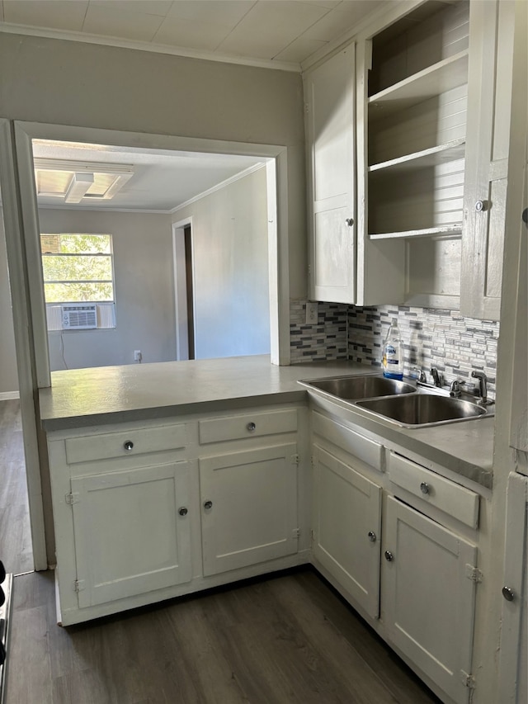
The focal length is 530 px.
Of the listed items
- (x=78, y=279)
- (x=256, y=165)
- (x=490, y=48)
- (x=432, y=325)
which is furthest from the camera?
(x=78, y=279)

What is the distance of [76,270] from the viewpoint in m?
6.66

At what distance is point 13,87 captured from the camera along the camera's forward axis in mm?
2205

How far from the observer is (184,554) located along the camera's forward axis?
2.20 m

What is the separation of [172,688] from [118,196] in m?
4.98

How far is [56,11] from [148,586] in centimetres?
228

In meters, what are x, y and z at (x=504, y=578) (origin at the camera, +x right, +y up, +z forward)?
(0.57, -0.54, 1.27)

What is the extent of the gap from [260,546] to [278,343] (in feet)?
3.35

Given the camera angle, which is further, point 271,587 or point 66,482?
point 271,587

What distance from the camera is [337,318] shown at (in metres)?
2.96

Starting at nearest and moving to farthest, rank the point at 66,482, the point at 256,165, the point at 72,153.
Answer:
the point at 66,482
the point at 72,153
the point at 256,165

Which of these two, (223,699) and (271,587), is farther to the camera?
(271,587)

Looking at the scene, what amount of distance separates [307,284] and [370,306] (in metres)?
0.36

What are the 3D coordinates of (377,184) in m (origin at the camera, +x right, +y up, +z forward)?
(0.53, 0.79, 2.51)

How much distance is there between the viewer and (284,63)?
103 inches

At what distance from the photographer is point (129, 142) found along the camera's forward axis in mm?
2402

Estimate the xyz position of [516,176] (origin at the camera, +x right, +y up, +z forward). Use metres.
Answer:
(0.55, 0.38, 1.17)

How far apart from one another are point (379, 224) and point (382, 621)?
1703 mm

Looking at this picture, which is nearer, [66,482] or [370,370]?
[66,482]

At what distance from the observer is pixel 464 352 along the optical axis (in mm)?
2156

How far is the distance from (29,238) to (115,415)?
90cm

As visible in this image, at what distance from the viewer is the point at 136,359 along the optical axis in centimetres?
707

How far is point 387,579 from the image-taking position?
1846 millimetres
